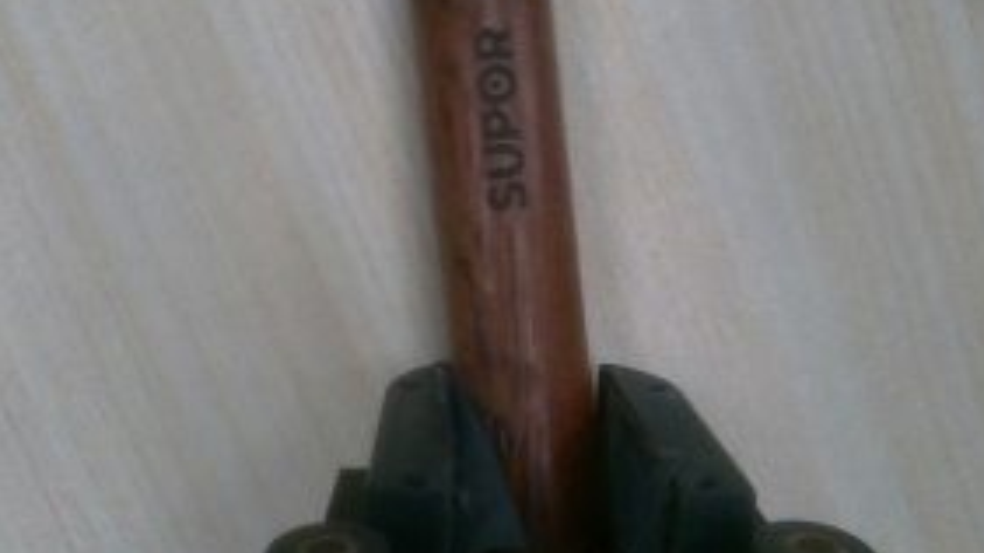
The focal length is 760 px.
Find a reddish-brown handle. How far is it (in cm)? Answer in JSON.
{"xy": [484, 19], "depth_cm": 8.1}
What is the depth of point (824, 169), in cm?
11.1
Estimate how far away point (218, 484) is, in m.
0.114
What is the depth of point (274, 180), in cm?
11.0
